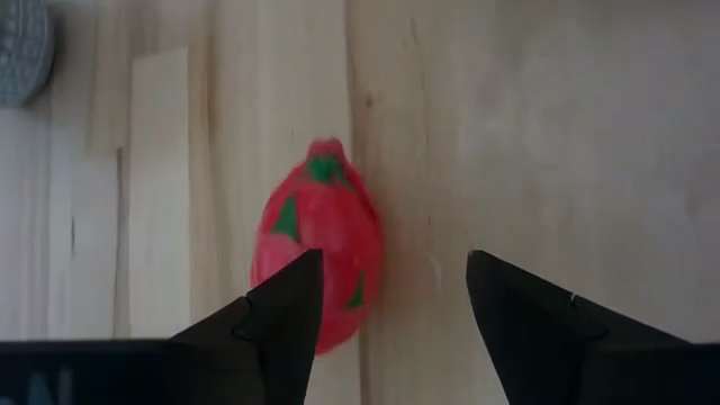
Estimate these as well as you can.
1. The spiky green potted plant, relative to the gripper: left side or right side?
left
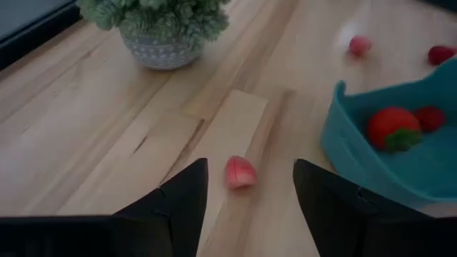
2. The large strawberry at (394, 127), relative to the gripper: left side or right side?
right
